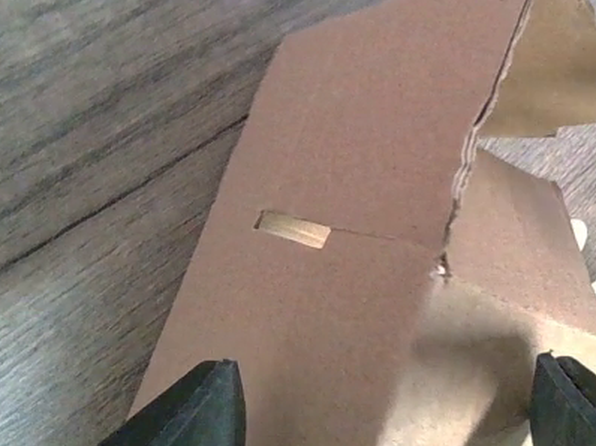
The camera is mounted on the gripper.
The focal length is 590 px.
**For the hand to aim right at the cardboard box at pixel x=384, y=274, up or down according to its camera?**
up

